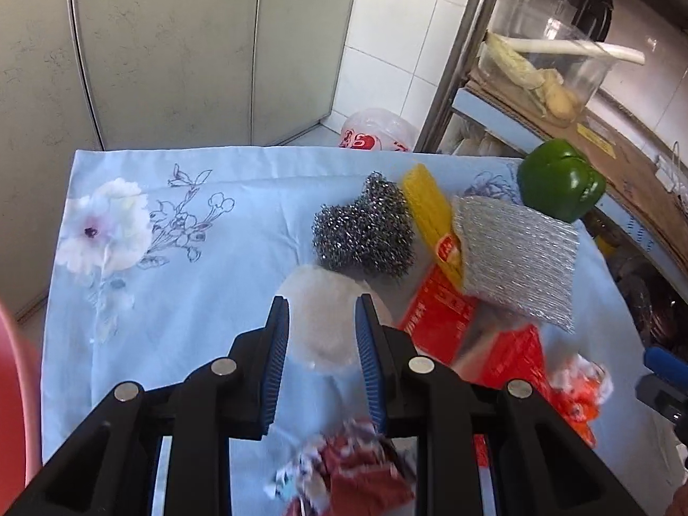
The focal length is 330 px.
Q1. Along its longest axis, how long is the yellow scrubber, in mm? Return JSON.
A1. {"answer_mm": 70}

Q2. distance between the steel wool ball at x=364, y=230 and the crumpled red-and-white wrapper at x=348, y=484, in mm? Return JSON.
A2. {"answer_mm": 141}

Q3. Estimate the camera's range to the crumpled red-and-white wrapper. (in mm) Return JSON.
A3. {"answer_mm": 101}

